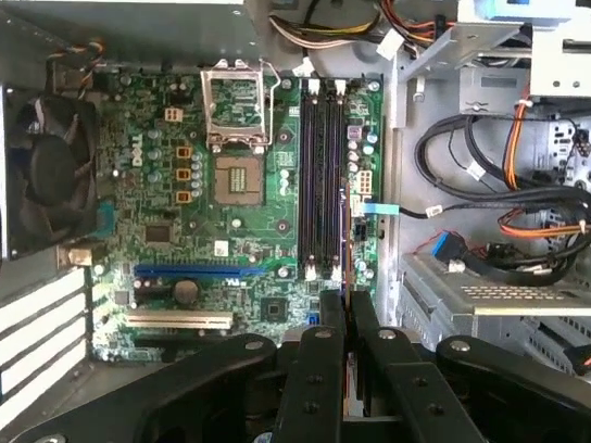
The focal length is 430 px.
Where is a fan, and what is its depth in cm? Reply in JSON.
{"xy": [30, 199], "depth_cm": 23.8}
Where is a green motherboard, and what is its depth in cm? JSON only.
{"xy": [196, 261], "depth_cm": 36.3}
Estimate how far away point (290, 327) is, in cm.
36.9
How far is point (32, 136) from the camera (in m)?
0.237
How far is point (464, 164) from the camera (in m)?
0.372
